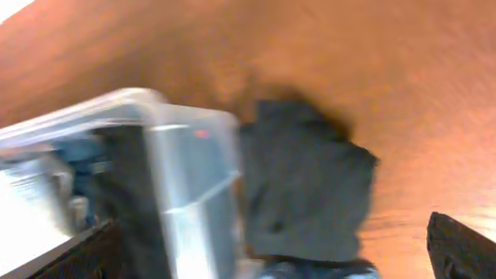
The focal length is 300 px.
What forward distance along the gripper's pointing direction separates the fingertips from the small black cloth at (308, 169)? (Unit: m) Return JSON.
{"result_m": 0.132}
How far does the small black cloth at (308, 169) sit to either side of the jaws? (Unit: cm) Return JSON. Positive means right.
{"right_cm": 3.5}
